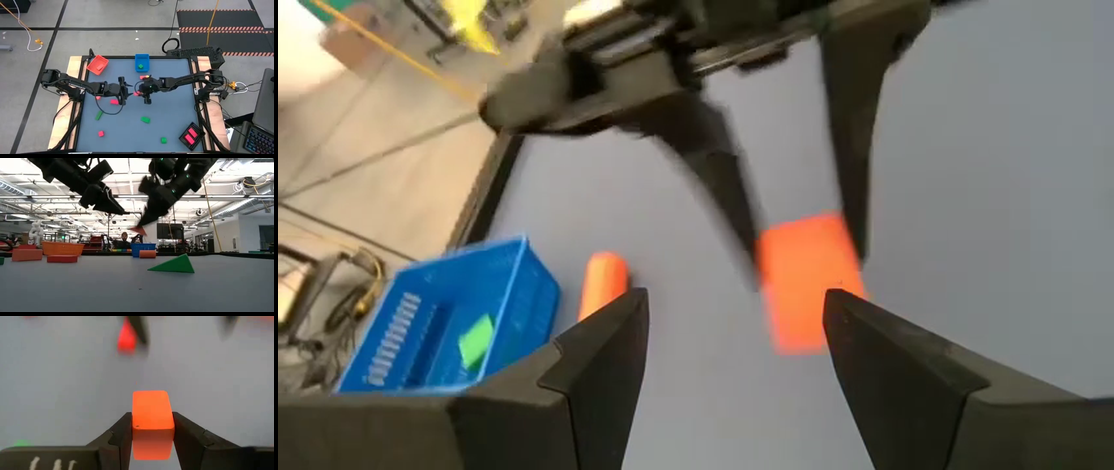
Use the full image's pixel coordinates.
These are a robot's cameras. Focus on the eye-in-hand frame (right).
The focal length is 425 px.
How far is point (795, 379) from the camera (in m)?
0.229
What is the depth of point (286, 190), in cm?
387.0
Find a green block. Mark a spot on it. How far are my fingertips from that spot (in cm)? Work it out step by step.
Where the fingertips would meet: pixel (738, 313), depth ≈ 11.0 cm
Green block: pixel (474, 342), depth ≈ 31.0 cm
Ahead = object depth - fingertip depth = 31.0 - 11.0 = 20.0 cm
Right of the fingertips ≈ -17.6 cm
Down from the fingertips ≈ 5.7 cm
Distance = √(ahead² + right² + down²) = √(20.0² + (-17.6)² + 5.7²) = 27.2 cm
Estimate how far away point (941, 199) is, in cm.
24.8
